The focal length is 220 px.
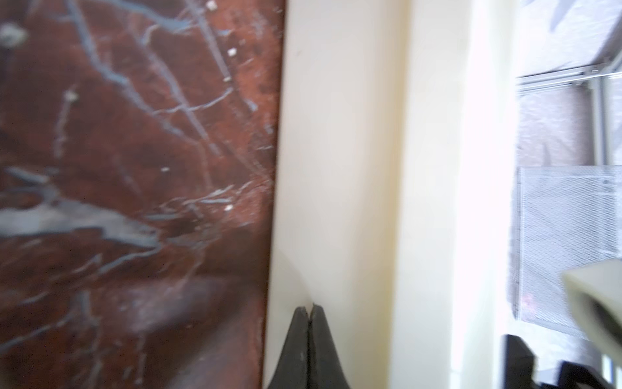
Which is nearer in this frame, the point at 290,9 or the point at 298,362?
the point at 298,362

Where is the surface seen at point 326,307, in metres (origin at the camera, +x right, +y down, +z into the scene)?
(0.007, 0.047, 0.098)

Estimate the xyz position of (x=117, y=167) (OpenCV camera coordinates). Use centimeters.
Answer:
(-5.7, -0.7, 6.4)

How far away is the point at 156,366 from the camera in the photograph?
0.247ft

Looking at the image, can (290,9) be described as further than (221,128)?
Yes

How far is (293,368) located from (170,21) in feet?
0.361

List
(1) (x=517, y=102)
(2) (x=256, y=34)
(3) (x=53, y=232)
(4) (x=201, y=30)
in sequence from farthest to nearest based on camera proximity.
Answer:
(1) (x=517, y=102), (2) (x=256, y=34), (4) (x=201, y=30), (3) (x=53, y=232)

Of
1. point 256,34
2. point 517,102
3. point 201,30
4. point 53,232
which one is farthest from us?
point 517,102

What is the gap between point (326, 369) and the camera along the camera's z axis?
6.3 cm

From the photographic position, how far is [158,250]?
0.074m

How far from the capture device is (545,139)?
628 mm

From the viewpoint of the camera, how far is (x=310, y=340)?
0.076 meters

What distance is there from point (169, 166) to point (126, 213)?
0.062 ft

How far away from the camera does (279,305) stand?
0.111m

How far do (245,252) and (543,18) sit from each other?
79.2cm

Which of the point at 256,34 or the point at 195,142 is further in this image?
the point at 256,34

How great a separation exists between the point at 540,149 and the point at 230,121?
876 millimetres

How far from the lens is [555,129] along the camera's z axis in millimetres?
620

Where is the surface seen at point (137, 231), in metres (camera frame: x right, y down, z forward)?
(-0.054, 0.011, 0.069)

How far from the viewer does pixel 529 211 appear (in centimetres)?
59.1

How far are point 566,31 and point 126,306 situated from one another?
0.888 metres

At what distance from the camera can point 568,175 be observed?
57.3 cm

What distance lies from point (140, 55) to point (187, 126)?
2.2 cm
